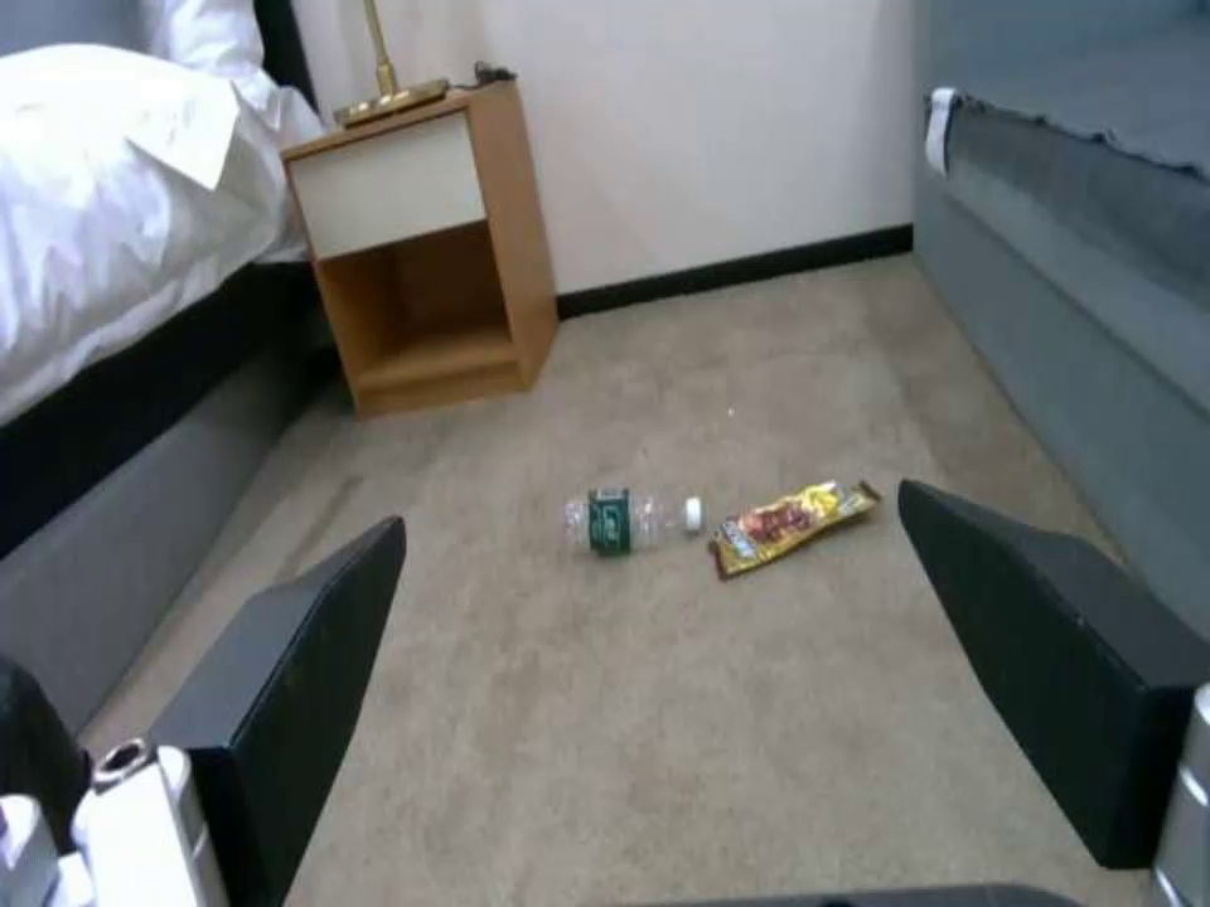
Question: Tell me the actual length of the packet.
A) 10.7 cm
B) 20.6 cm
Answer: B)

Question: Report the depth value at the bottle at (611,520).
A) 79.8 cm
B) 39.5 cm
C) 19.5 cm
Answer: A)

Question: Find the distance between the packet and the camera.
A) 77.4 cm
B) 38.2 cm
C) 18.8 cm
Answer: A)

